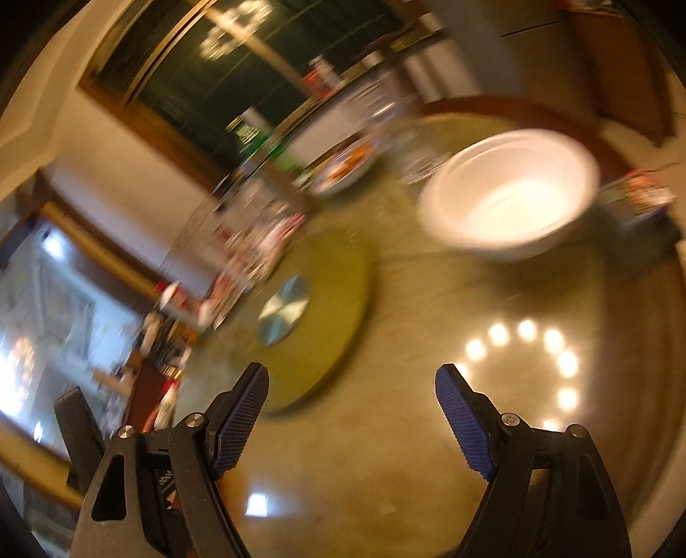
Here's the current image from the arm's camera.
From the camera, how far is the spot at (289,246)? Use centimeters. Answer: 53.5 cm.
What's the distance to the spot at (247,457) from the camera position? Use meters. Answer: 0.317 m.
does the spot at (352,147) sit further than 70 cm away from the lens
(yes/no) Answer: No.
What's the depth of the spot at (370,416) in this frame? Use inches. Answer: 9.5 in.
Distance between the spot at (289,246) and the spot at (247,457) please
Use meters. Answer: 0.407 m.
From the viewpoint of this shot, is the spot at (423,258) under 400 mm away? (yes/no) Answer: Yes.
